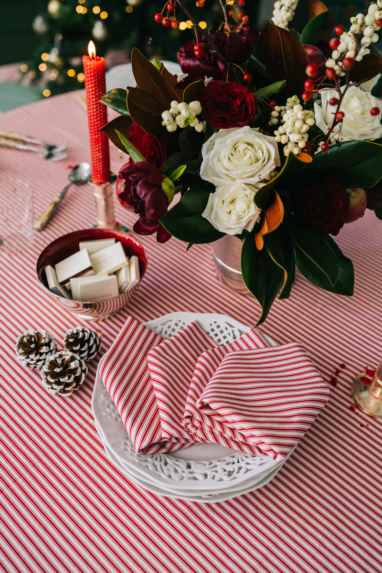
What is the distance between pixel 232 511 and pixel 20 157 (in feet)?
3.29

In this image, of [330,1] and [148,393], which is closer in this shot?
[148,393]

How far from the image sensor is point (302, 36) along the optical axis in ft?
2.65

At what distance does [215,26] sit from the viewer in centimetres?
267

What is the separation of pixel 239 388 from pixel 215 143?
1.11 feet

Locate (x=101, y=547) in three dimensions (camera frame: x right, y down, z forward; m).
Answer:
(-0.11, 0.34, 0.54)

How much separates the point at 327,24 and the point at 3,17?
2081 mm

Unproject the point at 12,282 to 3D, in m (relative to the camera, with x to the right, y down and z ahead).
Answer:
(-0.36, -0.01, 0.86)

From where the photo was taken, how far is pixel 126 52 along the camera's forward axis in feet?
8.91

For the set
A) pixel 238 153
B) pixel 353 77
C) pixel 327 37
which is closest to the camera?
pixel 238 153

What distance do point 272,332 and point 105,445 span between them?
1.21 ft

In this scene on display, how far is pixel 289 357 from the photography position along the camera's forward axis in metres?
0.64

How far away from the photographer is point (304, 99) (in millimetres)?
515

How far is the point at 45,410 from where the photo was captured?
26.5 inches

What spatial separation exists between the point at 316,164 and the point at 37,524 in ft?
2.02

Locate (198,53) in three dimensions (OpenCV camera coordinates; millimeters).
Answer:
(11, -325, 589)

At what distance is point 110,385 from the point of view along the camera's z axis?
0.62 m

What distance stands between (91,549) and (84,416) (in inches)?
7.4

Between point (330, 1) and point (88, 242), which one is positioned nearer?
point (88, 242)

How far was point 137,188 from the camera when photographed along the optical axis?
1.80ft

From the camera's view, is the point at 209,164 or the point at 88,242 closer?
the point at 209,164

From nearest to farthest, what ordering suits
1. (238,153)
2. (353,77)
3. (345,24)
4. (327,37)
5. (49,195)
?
(238,153), (353,77), (49,195), (345,24), (327,37)

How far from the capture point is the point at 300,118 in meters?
0.53
